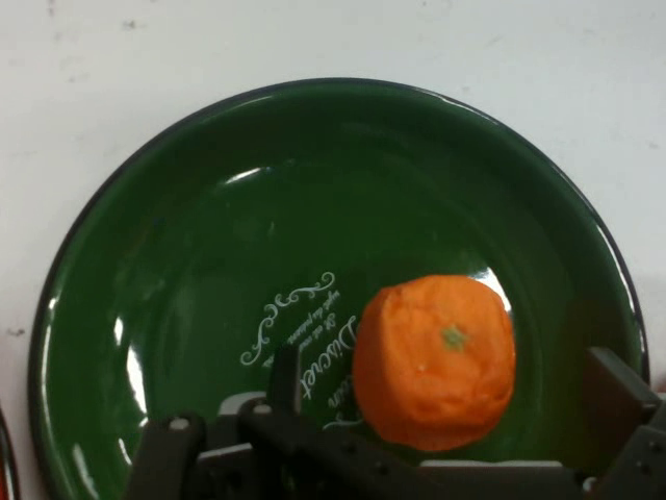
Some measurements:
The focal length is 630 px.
further back: the green plate or the orange ... The green plate
real distance the green plate near (209, 240) to the orange near (437, 359) ... 111 mm
the orange est. width ... 60 mm
